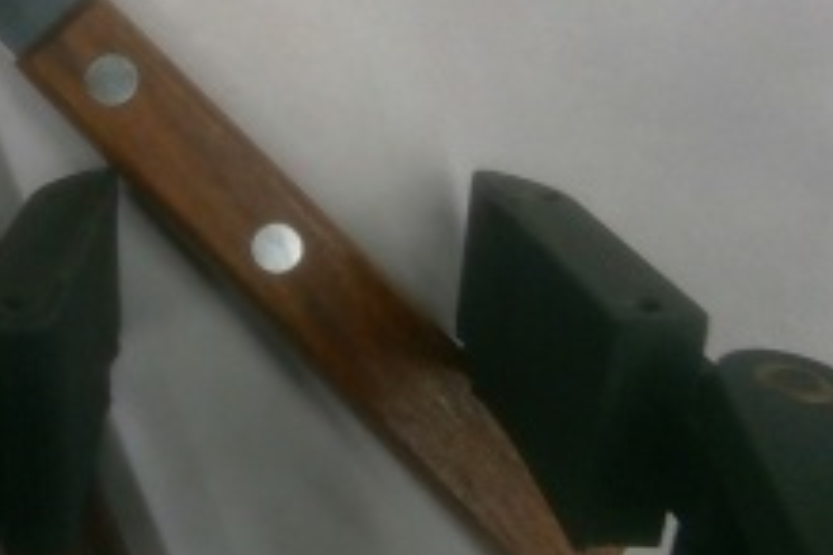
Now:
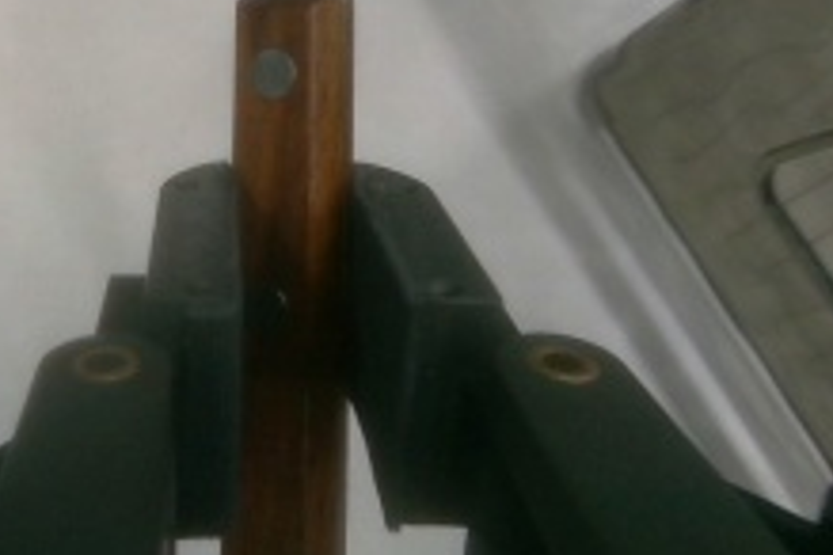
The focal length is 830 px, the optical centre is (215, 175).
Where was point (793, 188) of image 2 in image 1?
out of view
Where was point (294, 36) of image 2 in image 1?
moved
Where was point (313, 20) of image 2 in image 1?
moved
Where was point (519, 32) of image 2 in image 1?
out of view
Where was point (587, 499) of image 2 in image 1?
on the gripper
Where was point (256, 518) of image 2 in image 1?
on the gripper
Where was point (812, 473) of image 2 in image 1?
out of view
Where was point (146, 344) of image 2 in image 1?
on the gripper
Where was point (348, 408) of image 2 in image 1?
on the gripper
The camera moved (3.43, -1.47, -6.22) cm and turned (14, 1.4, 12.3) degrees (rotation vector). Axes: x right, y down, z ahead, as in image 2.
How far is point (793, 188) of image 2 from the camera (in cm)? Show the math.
In image 1: out of view, so can't triangulate
Estimated depth ≈ 14.9 cm
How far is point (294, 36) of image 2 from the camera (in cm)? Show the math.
In image 1: it moved, so can't triangulate
Estimated depth ≈ 8.0 cm
